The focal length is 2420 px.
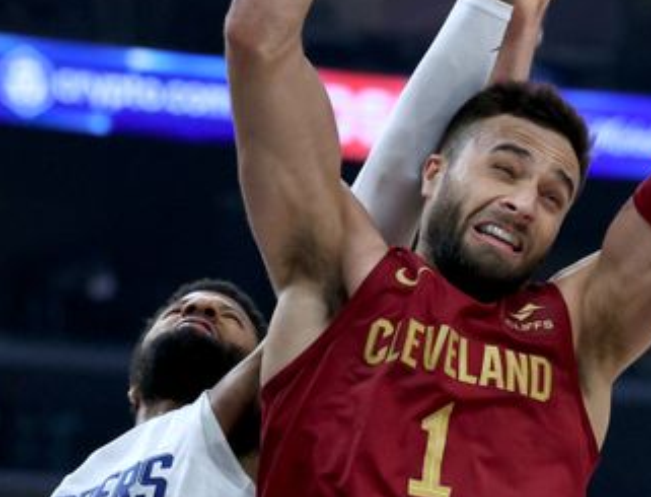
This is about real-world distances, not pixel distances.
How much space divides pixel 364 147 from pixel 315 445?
15751 mm

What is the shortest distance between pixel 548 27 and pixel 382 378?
20.3 meters

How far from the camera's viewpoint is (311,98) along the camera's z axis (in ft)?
10.9

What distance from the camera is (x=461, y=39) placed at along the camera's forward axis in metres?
3.77

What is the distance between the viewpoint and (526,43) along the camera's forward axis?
12.9 ft

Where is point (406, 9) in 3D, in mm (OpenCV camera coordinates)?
(808, -2392, 24303)

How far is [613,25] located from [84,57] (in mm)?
6455

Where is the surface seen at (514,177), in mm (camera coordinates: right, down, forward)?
(261, -98, 3381)

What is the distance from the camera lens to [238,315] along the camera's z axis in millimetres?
3959

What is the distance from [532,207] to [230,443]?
589 mm

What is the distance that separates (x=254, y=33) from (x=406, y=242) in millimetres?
546

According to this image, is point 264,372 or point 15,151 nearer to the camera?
point 264,372

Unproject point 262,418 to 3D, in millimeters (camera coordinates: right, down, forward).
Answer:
(-88, 238, 3383)

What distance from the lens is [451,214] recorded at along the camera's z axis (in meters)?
3.41

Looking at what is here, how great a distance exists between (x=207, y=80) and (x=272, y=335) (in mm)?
16164

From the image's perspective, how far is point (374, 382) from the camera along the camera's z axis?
323 centimetres

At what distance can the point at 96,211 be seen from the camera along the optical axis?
25.2 m

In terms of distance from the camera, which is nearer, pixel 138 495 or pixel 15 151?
pixel 138 495

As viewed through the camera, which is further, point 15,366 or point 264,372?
point 15,366

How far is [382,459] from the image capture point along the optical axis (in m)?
3.18

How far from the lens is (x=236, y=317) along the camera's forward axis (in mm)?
3951
